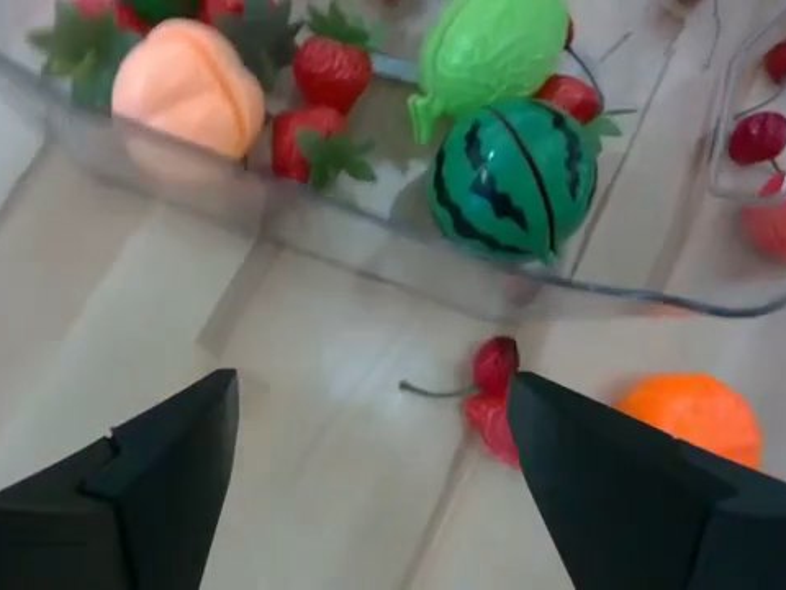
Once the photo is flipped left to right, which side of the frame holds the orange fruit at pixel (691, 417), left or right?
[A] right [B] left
[B] left

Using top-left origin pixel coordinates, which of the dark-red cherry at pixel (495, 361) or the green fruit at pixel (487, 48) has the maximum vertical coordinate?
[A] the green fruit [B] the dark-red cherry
[B] the dark-red cherry

